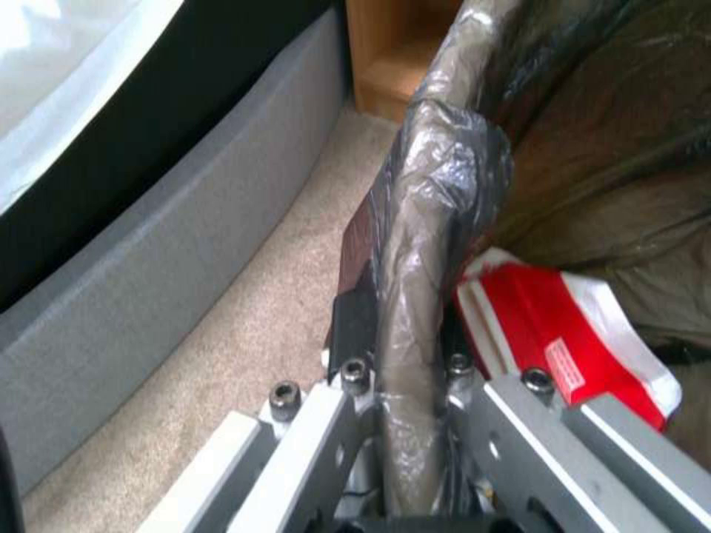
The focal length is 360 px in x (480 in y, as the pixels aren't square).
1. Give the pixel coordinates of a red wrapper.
<563, 333>
